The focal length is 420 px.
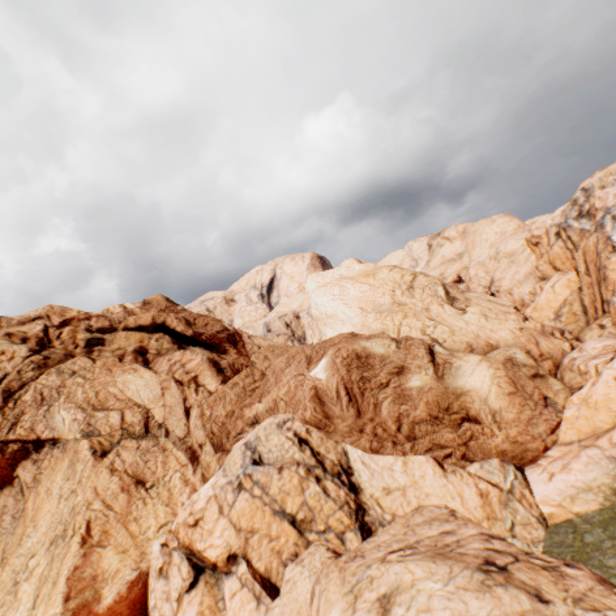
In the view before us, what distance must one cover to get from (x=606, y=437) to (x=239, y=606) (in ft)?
71.3

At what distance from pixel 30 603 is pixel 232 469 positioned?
13.0m

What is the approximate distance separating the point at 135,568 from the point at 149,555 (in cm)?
98

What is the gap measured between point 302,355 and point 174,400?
11.6 meters

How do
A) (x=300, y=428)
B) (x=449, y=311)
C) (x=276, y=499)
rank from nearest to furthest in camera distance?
(x=276, y=499), (x=300, y=428), (x=449, y=311)

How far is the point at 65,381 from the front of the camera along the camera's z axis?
3187 cm

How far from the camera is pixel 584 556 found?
20.7 metres

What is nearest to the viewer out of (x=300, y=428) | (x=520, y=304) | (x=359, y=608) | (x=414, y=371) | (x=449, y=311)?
(x=359, y=608)

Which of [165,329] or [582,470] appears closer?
[582,470]

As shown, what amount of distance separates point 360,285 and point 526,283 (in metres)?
35.1

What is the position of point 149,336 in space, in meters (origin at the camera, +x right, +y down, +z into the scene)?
(-15.93, 2.80, 41.17)

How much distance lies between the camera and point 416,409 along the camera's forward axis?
2787cm

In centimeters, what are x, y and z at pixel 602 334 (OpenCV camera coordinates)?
(2638, 234, 3935)

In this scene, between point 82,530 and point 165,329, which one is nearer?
point 82,530

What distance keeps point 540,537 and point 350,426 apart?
11.4 metres

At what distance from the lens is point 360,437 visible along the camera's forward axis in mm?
27471

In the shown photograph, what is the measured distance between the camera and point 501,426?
27.9 m

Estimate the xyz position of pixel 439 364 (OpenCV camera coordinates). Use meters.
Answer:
(8.97, 3.88, 29.65)

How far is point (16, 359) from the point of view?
107 feet

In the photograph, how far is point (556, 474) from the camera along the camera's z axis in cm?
2592

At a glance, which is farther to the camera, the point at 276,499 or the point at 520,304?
the point at 520,304

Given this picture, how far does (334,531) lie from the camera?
77.1ft

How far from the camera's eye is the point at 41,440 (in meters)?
29.4
